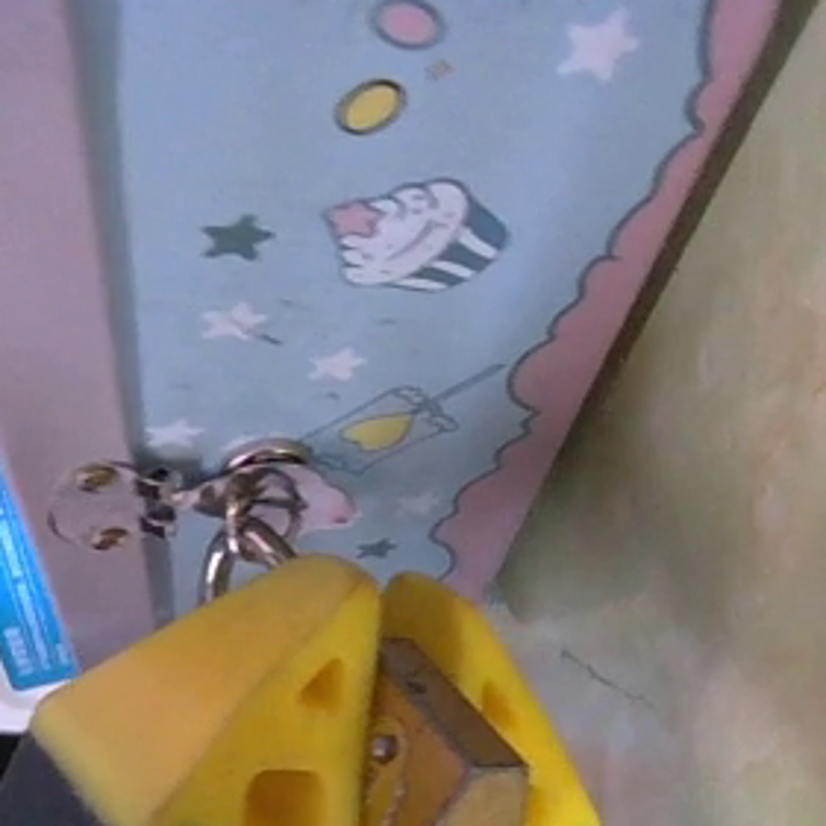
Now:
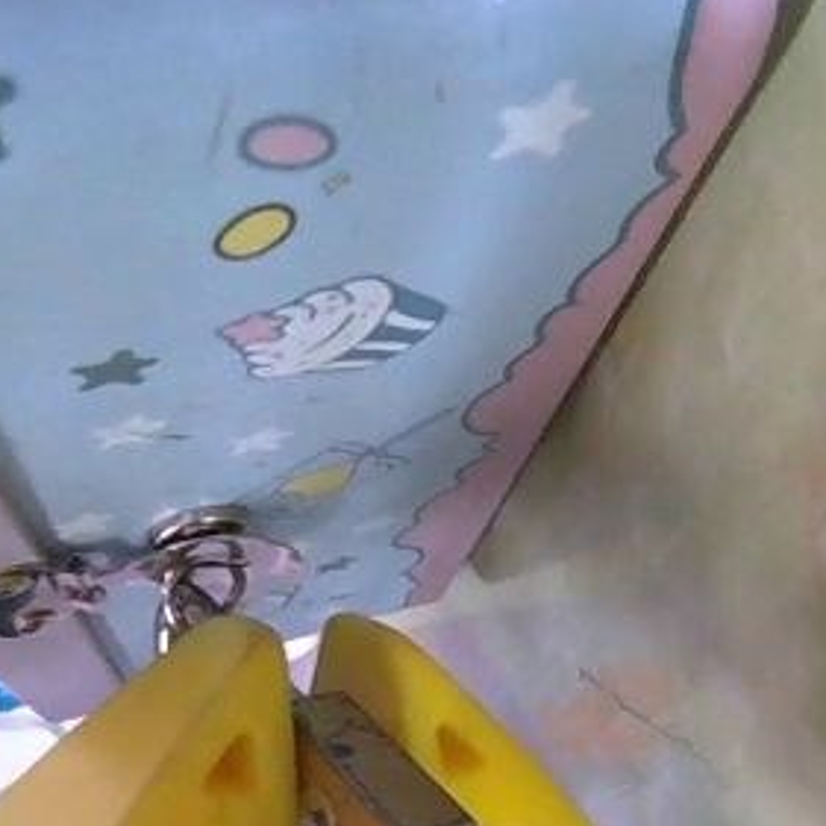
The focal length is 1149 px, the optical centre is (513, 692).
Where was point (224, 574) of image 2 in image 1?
[284, 517]
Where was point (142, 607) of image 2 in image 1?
[199, 547]
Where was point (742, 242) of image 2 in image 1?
[716, 287]
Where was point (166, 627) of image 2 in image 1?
[229, 561]
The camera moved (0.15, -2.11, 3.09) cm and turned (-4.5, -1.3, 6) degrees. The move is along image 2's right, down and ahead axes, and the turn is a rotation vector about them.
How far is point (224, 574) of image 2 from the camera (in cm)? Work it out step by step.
Match in image 1: (284, 517)
Lens distortion: small
With the camera's turn undone = (284, 517) rotated by (4.5, 1.3, -6) degrees = (286, 448)
Shift in y = 448 - 574 = -126 px
Pixels from centre = 448 - 692 = -244 px
Depth = (focal length × move down - pixels from centre × move ahead) / shift = (1149 × (-2.11) - (-244) × 3.09) / (-126) = (-2424.39 - (-753.96)) / (-126) = -1670.43 / (-126) = 13.3 cm
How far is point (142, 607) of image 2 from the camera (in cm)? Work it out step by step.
Match in image 1: (199, 547)
Lens distortion: small
With the camera's turn undone = (199, 547) rotated by (4.5, 1.3, -6) degrees = (205, 488)
Shift in y = 488 - 607 = -119 px
Pixels from centre = 488 - 692 = -204 px
Depth = (focal length × move down - pixels from centre × move ahead) / shift = (1149 × (-2.11) - (-204) × 3.09) / (-119) = (-2424.39 - (-630.36)) / (-119) = -1794.03 / (-119) = 15.1 cm
